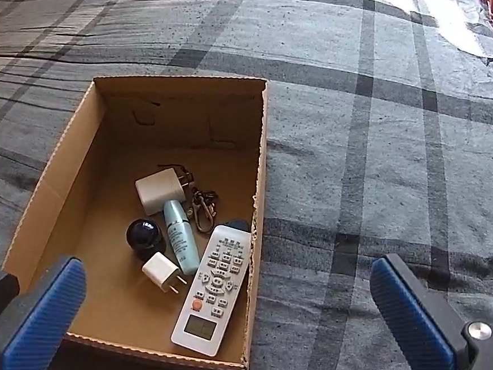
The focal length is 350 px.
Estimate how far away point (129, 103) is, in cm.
42.2
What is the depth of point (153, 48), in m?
0.626
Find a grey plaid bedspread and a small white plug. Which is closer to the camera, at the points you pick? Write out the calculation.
Grey plaid bedspread: pixel (407, 143), depth ≈ 44.4 cm
Small white plug: pixel (159, 268), depth ≈ 33.0 cm
Depths: 33.0 < 44.4
Closer: small white plug
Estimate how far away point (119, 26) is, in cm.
70.1
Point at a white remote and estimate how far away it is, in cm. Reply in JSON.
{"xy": [210, 301], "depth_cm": 31.2}
